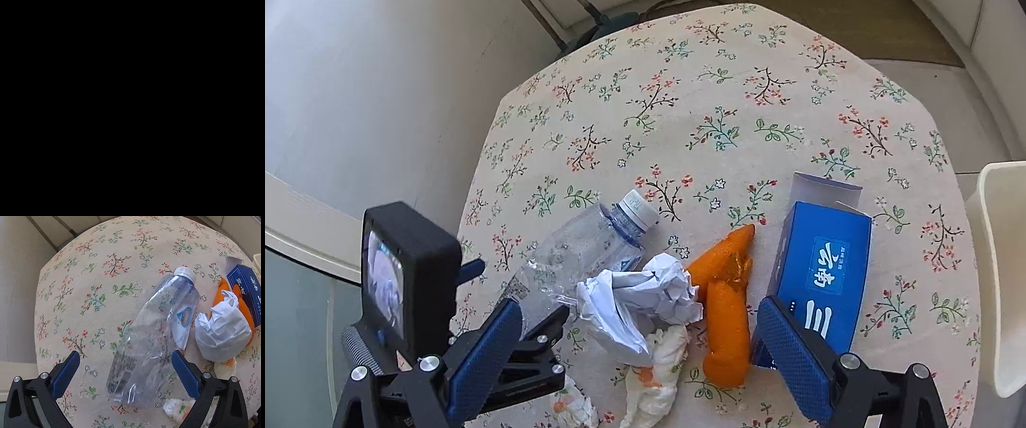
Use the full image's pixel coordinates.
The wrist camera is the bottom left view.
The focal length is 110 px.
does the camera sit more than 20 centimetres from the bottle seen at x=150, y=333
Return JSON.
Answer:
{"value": false}
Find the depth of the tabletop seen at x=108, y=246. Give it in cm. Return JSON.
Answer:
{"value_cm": 19.9}
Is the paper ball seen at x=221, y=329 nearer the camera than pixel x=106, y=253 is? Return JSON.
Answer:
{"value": true}
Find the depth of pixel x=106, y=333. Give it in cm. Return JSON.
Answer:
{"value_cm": 16.4}
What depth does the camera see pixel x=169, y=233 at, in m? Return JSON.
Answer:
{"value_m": 0.187}
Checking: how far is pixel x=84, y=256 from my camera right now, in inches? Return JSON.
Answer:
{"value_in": 8.2}
